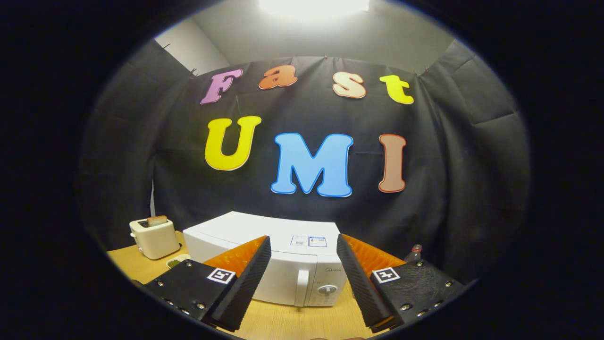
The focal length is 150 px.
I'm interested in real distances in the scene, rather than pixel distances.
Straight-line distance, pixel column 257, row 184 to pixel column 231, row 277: 57.6 cm.
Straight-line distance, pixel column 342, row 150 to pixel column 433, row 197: 51.3 cm.
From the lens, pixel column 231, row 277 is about 6.3 cm away.
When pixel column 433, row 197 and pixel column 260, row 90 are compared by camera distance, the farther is pixel column 260, row 90.
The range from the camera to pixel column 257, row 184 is 61.6 cm.
